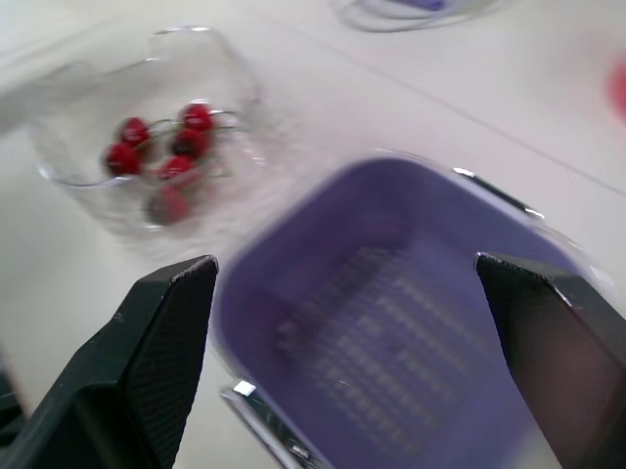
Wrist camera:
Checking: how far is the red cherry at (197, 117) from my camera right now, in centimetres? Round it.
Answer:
34
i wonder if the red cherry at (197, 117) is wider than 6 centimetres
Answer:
no
